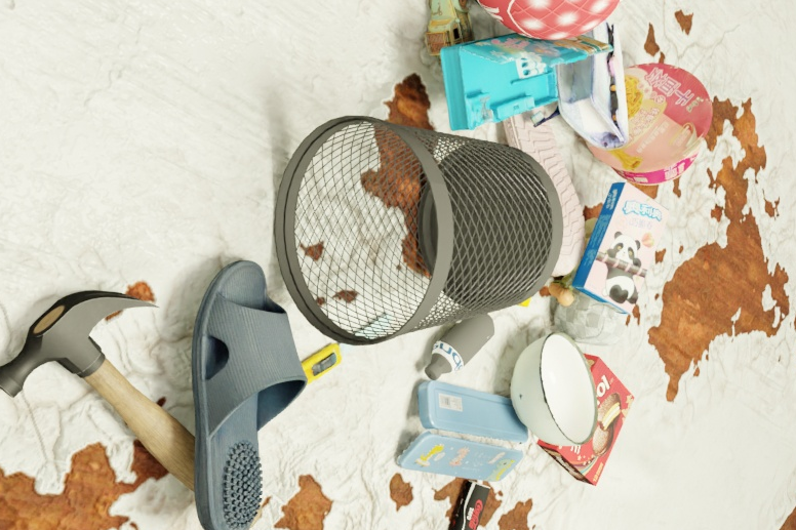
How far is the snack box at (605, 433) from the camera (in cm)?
139.9
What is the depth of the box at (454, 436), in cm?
119.4
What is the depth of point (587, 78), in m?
1.222
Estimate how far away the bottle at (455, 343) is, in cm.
115.3
